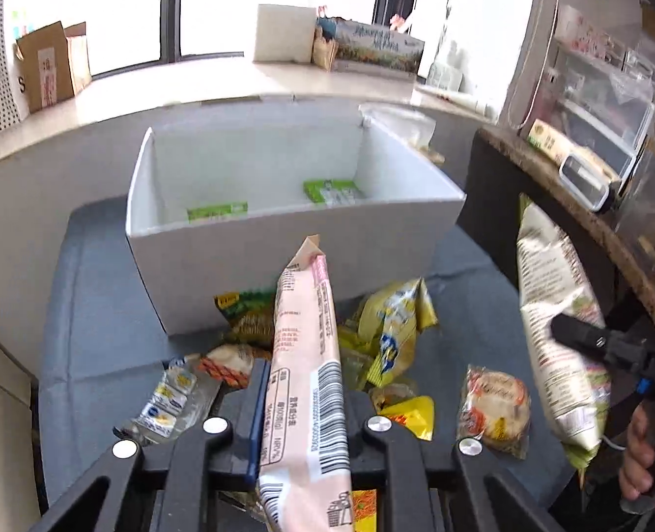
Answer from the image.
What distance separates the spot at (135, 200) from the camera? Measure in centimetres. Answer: 19.0 cm
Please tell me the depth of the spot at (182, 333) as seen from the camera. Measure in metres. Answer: 0.245 m
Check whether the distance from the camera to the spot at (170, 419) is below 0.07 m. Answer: no
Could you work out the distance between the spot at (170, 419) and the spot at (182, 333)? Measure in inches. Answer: 4.0 in
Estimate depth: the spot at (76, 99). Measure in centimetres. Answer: 40.1 cm
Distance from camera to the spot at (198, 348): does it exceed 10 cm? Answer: yes
